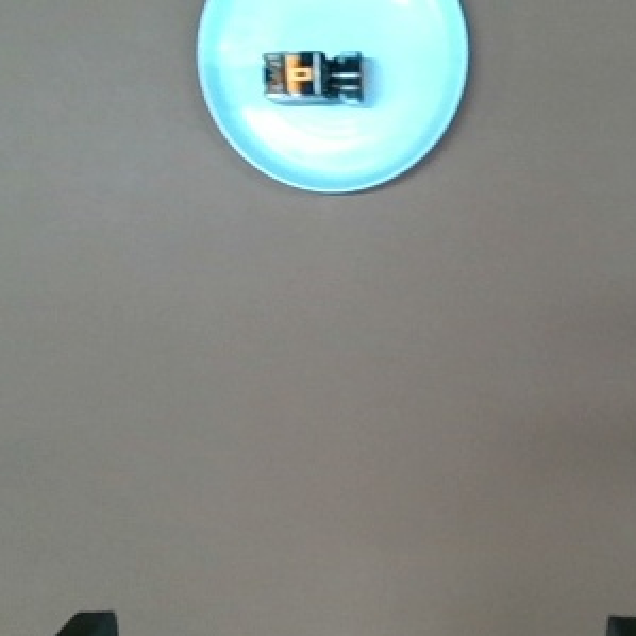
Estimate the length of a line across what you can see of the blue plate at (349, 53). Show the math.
Physical size ≈ 18.6 cm
Opposite edges: (198, 53), (466, 53)
Size in pixels = 466 − 198 = 268 px
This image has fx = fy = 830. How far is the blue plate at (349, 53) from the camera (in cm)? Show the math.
Distance = focal length × physical size ÷ size in pixels = 830 × 18.6 ÷ 268 = 57.6 cm
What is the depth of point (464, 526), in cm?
63.3
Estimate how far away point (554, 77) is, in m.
0.575
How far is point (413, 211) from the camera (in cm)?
59.6
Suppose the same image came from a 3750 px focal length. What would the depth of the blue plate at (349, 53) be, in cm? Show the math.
Distance = focal length × physical size ÷ size in pixels = 3750 × 18.6 ÷ 268 = 260.3 cm
